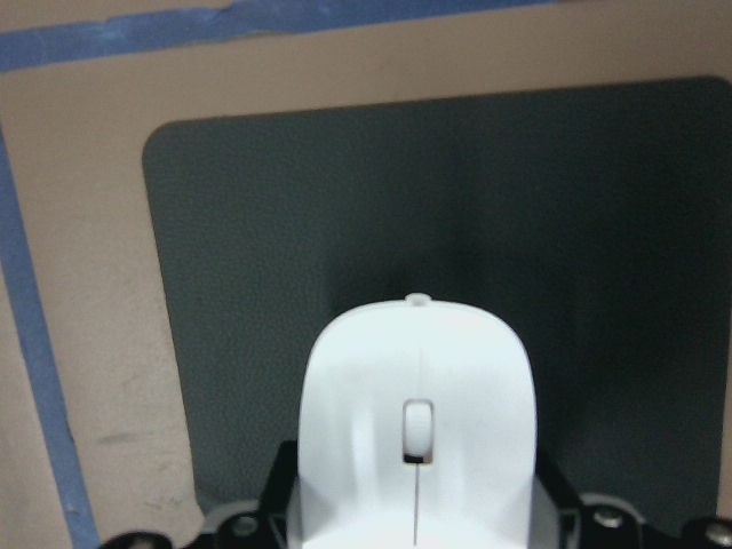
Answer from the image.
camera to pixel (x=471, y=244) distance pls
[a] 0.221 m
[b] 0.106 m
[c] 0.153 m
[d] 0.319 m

[c] 0.153 m

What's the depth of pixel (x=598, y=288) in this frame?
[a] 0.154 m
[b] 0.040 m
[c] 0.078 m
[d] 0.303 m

[a] 0.154 m

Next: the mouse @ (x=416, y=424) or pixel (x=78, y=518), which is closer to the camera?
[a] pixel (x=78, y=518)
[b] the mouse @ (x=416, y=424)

[b] the mouse @ (x=416, y=424)

